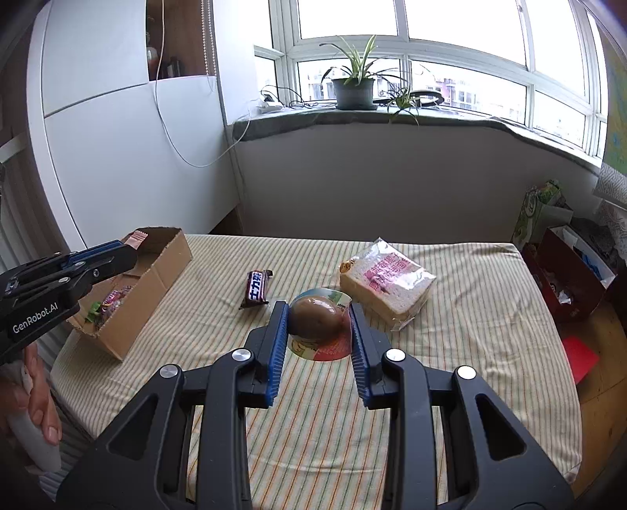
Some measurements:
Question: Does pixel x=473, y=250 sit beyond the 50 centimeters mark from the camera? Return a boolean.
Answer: False

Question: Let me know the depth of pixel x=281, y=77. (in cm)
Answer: Approximately 118.2 centimeters.

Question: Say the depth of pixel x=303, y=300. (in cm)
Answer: Approximately 10.8 centimeters.

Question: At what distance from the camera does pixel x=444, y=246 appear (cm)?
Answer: Approximately 37.4 centimeters.

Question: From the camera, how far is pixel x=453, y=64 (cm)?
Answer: Approximately 91.2 centimeters.

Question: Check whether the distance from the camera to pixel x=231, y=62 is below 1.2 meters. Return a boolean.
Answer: True

